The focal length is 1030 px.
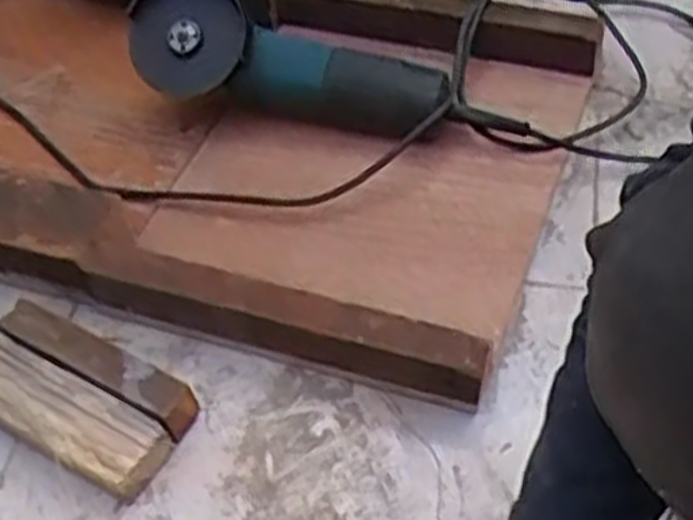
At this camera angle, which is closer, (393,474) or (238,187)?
(393,474)

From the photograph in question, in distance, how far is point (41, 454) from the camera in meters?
0.721

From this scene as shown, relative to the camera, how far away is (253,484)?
711mm

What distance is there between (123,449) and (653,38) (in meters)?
0.620

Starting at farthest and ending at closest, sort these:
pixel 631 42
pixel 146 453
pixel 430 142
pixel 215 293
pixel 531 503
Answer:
1. pixel 631 42
2. pixel 430 142
3. pixel 215 293
4. pixel 146 453
5. pixel 531 503

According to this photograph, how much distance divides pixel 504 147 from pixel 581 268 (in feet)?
0.416

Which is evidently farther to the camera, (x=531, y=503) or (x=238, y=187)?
(x=238, y=187)

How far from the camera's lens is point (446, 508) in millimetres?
686

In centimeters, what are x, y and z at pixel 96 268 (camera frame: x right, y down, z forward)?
(-18.9, 0.6, 79.4)

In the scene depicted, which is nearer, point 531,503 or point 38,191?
point 531,503

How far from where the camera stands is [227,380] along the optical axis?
0.767 metres

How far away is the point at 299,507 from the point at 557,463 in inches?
10.61

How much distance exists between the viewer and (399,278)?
0.794 meters

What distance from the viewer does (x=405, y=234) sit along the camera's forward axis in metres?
0.826

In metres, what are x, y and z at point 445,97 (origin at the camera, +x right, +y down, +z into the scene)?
(0.083, -0.136, 0.864)

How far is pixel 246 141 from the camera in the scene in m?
0.890

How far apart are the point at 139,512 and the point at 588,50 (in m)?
0.566

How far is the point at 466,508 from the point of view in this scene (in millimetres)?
685

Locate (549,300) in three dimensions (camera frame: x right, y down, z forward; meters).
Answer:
(0.157, 0.031, 0.790)

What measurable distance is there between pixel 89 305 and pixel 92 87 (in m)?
0.264

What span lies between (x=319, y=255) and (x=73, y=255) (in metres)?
0.185

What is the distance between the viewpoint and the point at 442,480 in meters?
0.697

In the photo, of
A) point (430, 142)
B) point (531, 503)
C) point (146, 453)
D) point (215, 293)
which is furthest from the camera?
point (430, 142)
